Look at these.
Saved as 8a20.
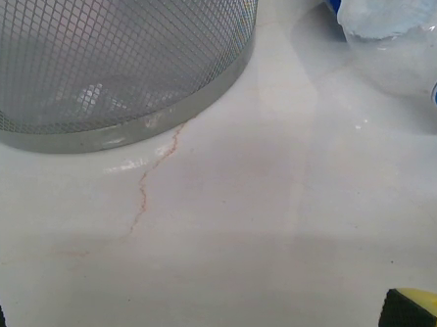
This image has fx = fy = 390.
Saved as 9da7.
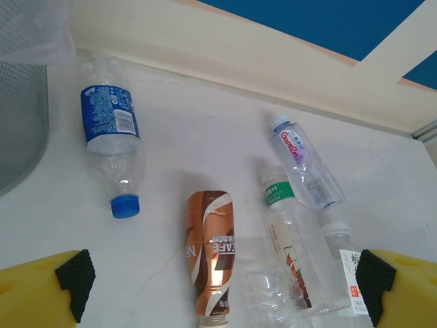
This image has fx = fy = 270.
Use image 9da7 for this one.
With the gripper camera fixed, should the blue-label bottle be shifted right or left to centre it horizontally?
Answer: right
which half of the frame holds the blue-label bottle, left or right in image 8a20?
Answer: right
